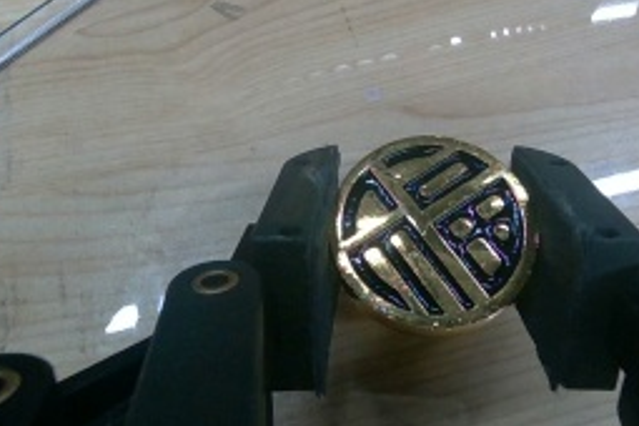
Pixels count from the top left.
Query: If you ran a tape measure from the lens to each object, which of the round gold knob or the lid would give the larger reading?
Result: the lid
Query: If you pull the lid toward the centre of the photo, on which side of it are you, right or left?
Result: right
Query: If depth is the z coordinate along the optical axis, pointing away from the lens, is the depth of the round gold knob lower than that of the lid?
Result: yes
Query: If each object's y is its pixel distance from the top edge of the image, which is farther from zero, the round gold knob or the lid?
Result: the round gold knob
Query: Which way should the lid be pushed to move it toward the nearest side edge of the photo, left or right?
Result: left
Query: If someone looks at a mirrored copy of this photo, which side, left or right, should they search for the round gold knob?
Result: left
